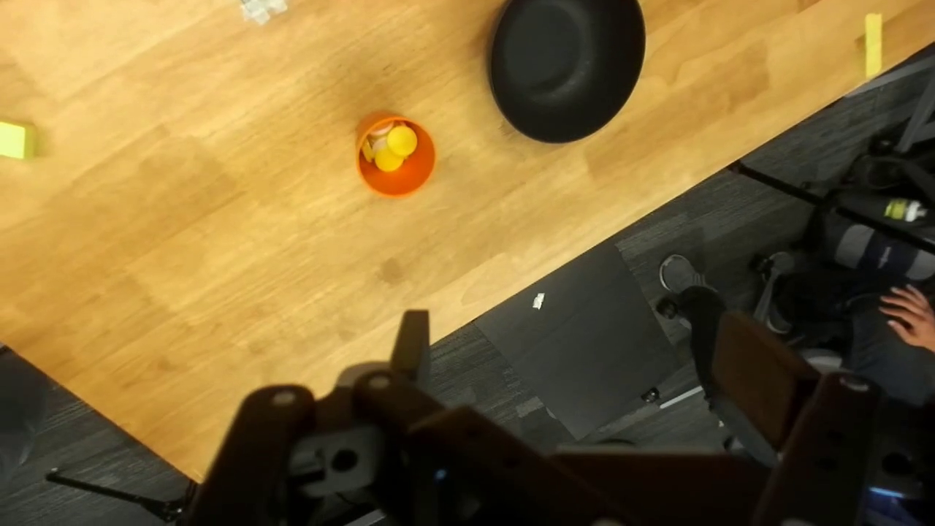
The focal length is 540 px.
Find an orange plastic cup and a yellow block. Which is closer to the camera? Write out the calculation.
Orange plastic cup: pixel (397, 183), depth ≈ 54.6 cm
Yellow block: pixel (17, 136), depth ≈ 45.5 cm
Compare the depths: 45.5 < 54.6
Closer: yellow block
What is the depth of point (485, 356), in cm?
172.9
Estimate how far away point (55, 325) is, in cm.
56.6
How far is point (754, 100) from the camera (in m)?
0.695
